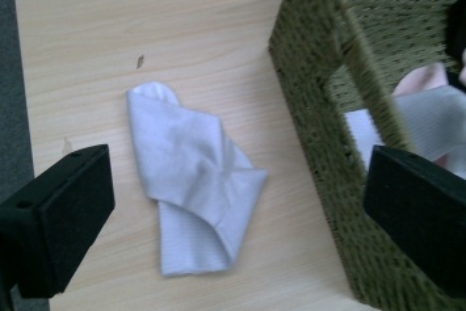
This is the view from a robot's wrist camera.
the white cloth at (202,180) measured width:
9.6 cm.
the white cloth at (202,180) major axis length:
13.6 cm.
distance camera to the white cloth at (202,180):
24.4 cm.
